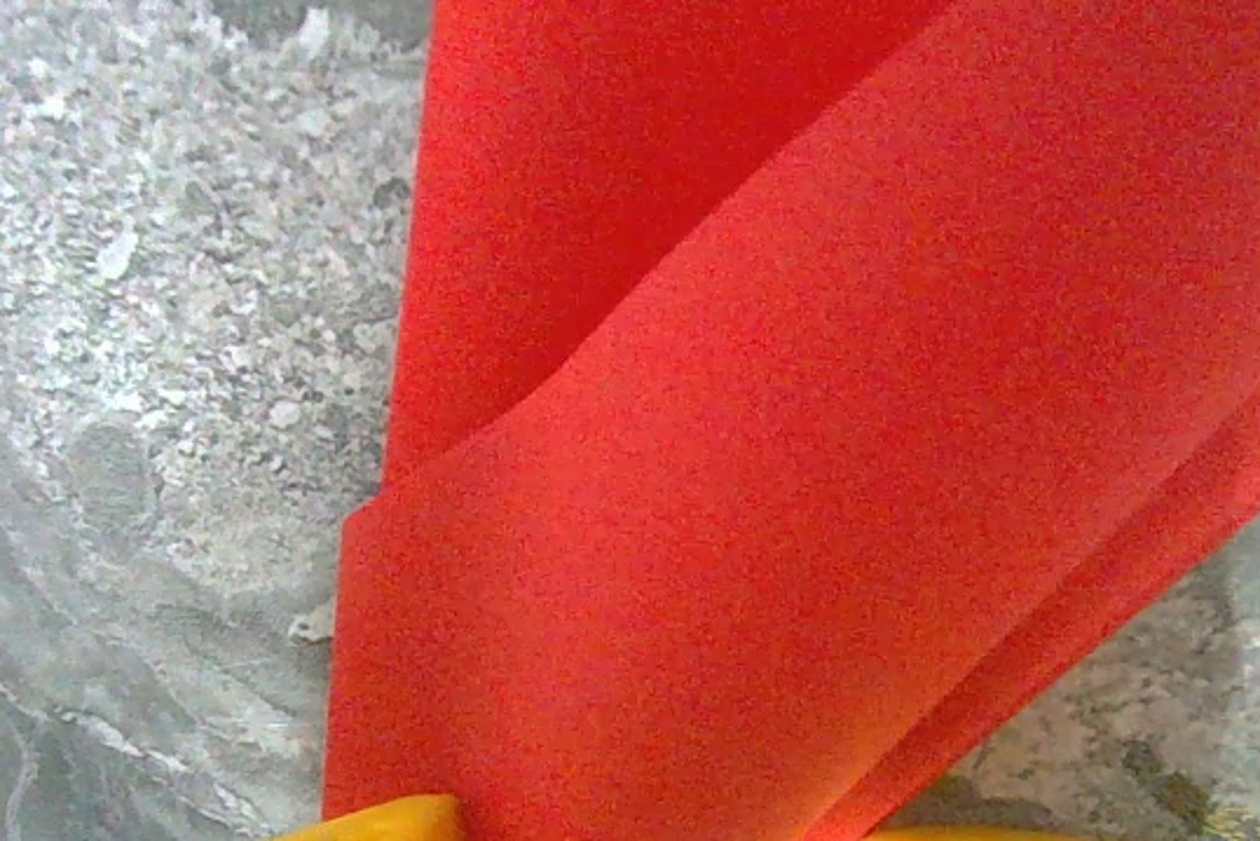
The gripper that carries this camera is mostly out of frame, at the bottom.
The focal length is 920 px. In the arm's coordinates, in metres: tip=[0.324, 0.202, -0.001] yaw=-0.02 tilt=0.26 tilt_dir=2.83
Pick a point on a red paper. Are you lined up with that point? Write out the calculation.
Red paper: at (959, 347)
Spot straight below the gripper: (694, 834)
Gap right in the image ≈ 0.021 m
Gap up in the image ≈ 0.052 m
Image right, in the arm's axes = (cos(yaw), sin(yaw)) = (cos(-0.02), sin(-0.02)) = (1.000, -0.020)
Image up, in the arm's axes = (-sin(yaw), cos(yaw)) = (0.020, 1.000)
Move = gap right · image right + gap up · image up = 0.021 · (1.000, -0.020) + 0.052 · (0.020, 1.000) = (0.022, 0.052) m
Target = tip + move = (0.324, 0.202) + (0.022, 0.052) = (0.346, 0.254) m
Distance to move = √(0.022² + 0.052²) = 0.056 m
Lined up (within 0.02 m)? 0.056 ≥ 0.02, so no
